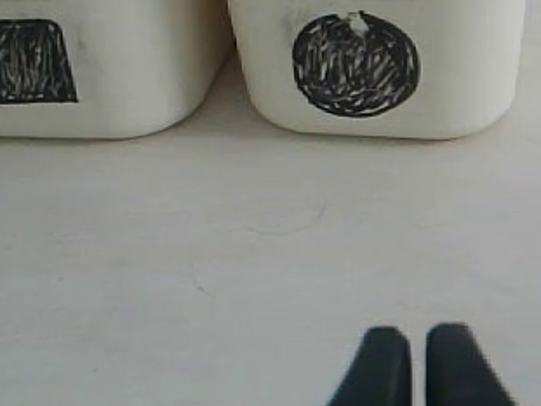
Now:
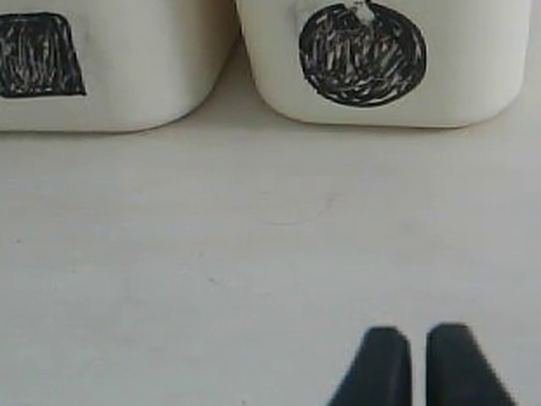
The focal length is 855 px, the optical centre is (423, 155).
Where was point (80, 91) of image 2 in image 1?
[72, 98]
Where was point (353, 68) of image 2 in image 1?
[346, 79]
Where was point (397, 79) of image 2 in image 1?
[389, 90]
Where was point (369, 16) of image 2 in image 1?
[362, 27]
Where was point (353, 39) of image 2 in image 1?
[347, 50]
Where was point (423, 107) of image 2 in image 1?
[415, 118]
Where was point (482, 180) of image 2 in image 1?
[473, 192]
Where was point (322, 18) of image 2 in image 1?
[316, 28]
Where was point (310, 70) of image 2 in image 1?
[303, 80]
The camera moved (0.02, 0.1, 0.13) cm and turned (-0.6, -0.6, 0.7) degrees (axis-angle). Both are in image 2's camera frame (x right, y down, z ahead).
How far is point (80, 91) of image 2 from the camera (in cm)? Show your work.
Same point in image 1: (72, 98)
Lens distortion: small
With the camera's turn undone = (72, 98) rotated by (0.6, 0.6, -0.7) degrees = (81, 93)
Parallax in y = 93 − 91 = 2 px, too small to triangulate
Depth ≈ 45.8 cm
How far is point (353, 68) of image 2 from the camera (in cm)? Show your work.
Same point in image 1: (346, 79)
Lens distortion: small
With the camera's turn undone = (346, 79) rotated by (0.6, 0.6, -0.7) degrees = (354, 71)
Parallax in y = 71 − 68 = 3 px, too small to triangulate
Depth ≈ 45.2 cm
